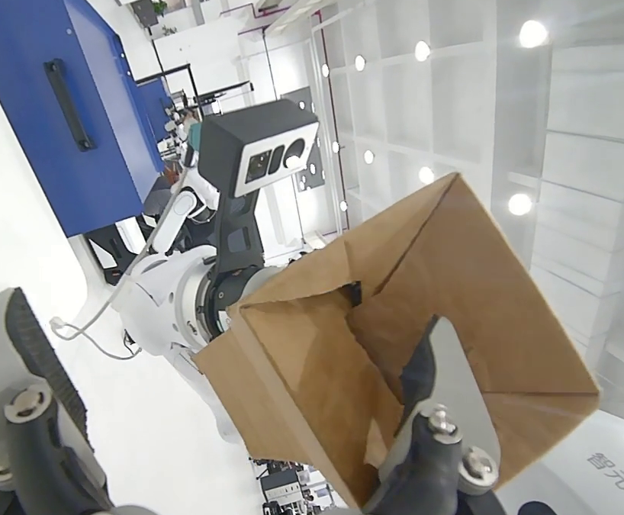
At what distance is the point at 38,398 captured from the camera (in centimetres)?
6.6

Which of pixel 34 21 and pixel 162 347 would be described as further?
pixel 34 21

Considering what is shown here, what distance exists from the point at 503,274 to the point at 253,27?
7888 millimetres

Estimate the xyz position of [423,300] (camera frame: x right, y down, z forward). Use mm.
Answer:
(39, 15, 137)

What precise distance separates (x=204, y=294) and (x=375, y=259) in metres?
0.154

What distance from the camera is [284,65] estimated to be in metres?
7.093

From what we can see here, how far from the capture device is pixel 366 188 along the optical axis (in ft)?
24.008

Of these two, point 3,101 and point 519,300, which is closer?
point 519,300

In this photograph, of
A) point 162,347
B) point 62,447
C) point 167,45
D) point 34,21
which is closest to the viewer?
point 62,447

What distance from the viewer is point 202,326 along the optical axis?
10.08 inches

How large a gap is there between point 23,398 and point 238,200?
0.585ft

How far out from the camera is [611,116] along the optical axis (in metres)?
3.763

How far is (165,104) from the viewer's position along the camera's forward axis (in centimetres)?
251.4

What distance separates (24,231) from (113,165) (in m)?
0.218

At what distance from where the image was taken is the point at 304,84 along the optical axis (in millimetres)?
7274

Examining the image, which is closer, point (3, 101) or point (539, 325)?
point (539, 325)

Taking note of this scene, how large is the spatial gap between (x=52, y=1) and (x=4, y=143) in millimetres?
237

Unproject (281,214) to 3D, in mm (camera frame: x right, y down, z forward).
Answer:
(-559, -797, 6934)

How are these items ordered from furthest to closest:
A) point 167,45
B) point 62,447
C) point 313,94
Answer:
point 313,94, point 167,45, point 62,447

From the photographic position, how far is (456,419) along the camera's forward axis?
95 mm

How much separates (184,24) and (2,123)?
286.73 inches

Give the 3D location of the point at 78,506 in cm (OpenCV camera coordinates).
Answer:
(-4.0, 4.4, 5.2)

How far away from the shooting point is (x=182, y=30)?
20.871 ft
